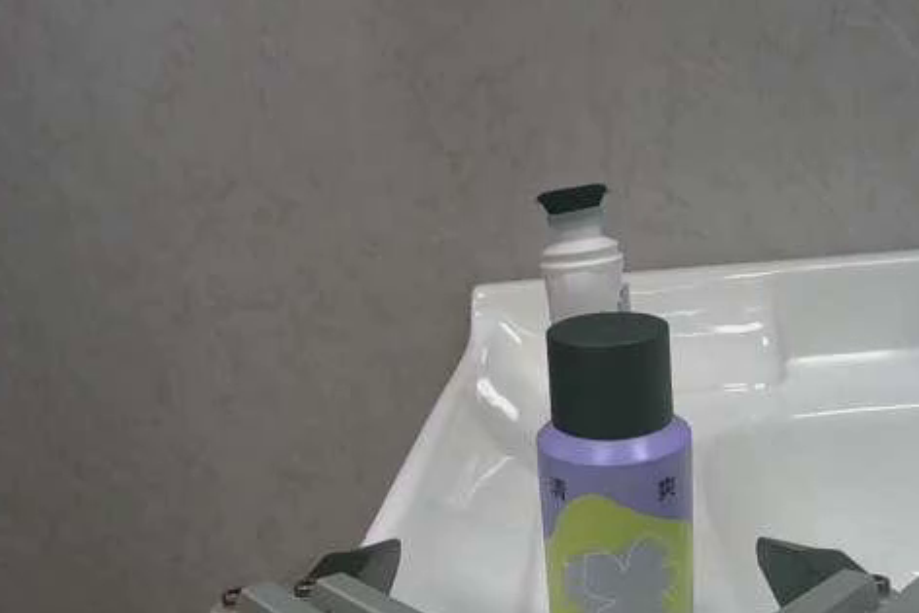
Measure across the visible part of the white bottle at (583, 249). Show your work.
Physical size ≈ 3.5 cm
Endpoints: (542, 257), (617, 244)
Size in pixels = √((617 − 542)² + (257 − 244)²) = 76 px
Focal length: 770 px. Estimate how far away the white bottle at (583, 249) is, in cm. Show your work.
Distance from the camera = focal length × physical size / size in pixels = 770 × 3.5 / 76 = 35.5 cm
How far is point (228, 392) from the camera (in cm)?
60.5
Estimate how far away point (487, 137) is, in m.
0.535
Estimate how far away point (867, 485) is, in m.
0.455
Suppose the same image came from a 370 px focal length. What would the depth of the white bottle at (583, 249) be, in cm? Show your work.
Distance from the camera = focal length × physical size / size in pixels = 370 × 3.5 / 76 = 17.0 cm
